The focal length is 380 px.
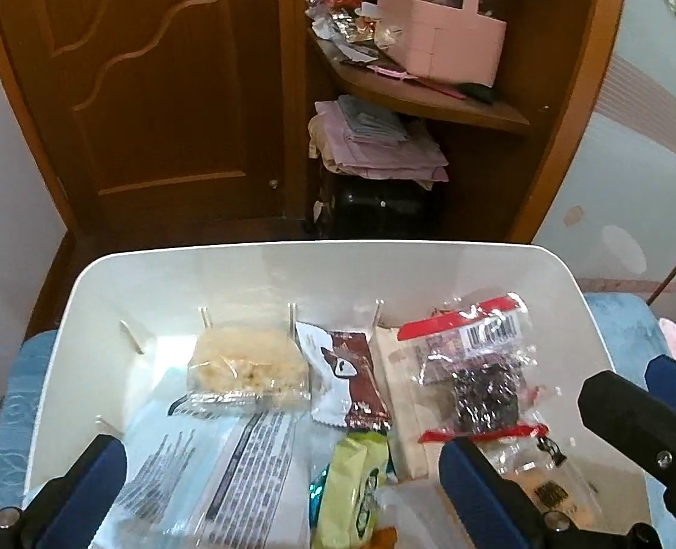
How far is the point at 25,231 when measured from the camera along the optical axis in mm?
879

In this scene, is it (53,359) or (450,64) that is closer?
(53,359)

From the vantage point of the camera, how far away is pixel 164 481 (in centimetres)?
12.6

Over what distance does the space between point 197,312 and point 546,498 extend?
23.7 cm

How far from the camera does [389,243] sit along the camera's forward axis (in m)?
0.214

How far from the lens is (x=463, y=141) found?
745 millimetres

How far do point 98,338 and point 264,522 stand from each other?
14.6cm

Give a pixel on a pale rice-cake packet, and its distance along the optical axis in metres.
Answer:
[248,363], 0.180 metres

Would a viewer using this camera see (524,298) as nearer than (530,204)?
Yes

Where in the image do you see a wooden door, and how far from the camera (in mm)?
[152, 73], 865 mm

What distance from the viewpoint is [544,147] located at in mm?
500

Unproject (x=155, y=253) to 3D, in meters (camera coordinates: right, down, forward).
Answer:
(-0.101, -0.014, 0.192)

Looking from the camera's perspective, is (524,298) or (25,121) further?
(25,121)

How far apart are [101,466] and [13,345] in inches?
44.85

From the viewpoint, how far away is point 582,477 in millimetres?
159

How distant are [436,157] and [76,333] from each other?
0.822 meters

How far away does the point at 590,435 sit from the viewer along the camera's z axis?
178 mm

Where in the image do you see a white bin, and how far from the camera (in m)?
(110, 278), 0.193 m

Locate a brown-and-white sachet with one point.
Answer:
(344, 377)

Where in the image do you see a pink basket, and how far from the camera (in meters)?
(445, 36), 0.503 meters

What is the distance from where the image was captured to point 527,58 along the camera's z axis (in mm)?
481

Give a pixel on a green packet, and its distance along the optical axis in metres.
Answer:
[349,499], 0.148 metres

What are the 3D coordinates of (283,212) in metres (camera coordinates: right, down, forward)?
(-0.192, -0.228, 1.343)
